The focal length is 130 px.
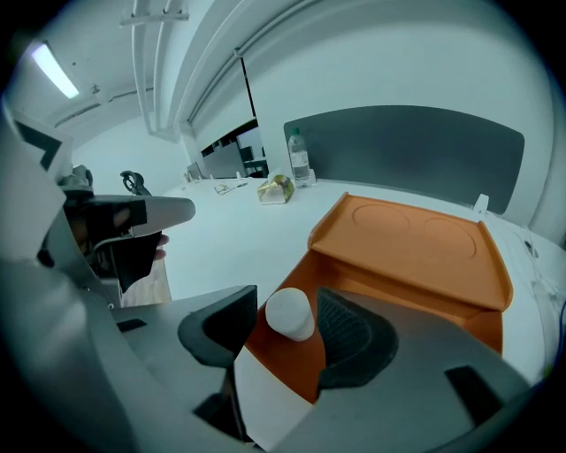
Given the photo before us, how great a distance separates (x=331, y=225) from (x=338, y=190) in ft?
0.980

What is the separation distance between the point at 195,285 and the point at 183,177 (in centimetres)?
265.8

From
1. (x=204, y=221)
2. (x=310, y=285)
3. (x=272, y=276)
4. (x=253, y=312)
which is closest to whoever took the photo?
(x=253, y=312)

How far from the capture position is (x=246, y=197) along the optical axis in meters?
0.558

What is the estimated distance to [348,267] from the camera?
0.501 ft

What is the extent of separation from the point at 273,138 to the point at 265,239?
0.857 m

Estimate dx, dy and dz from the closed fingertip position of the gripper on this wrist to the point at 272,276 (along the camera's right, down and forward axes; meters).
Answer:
(-0.011, 0.034, 0.103)

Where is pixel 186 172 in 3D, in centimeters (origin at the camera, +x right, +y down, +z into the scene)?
(-176.9, -90.5, 204.6)

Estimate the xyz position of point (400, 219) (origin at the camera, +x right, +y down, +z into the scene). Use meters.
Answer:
(0.162, -0.004, 0.154)

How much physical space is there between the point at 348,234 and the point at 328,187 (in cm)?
35.4

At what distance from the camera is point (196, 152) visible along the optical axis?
205.6cm

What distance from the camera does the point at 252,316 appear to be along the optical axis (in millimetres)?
86

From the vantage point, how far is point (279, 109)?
705 mm

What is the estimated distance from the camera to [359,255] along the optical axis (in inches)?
5.11

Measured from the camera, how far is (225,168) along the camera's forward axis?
3.339 ft

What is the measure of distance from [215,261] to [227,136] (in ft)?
5.546

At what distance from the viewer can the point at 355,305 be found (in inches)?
2.45

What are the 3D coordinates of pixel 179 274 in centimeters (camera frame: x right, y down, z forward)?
(-23.4, 11.7, 24.8)

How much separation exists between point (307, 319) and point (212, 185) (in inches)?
46.05

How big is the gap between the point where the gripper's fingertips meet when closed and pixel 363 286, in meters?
0.123

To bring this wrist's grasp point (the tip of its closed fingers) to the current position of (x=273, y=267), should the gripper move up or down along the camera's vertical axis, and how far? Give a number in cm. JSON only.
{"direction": "down", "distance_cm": 2.4}

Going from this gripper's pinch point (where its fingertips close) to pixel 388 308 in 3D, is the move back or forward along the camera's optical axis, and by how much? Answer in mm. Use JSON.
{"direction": "back", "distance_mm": 54}

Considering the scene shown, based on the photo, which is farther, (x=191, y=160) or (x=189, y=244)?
(x=191, y=160)

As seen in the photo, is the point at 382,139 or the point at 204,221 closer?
the point at 382,139

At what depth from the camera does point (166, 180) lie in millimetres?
2230

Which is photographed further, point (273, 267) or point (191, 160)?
point (191, 160)

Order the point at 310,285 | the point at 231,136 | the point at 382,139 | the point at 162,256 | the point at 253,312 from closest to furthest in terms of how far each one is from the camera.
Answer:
the point at 253,312, the point at 162,256, the point at 310,285, the point at 382,139, the point at 231,136
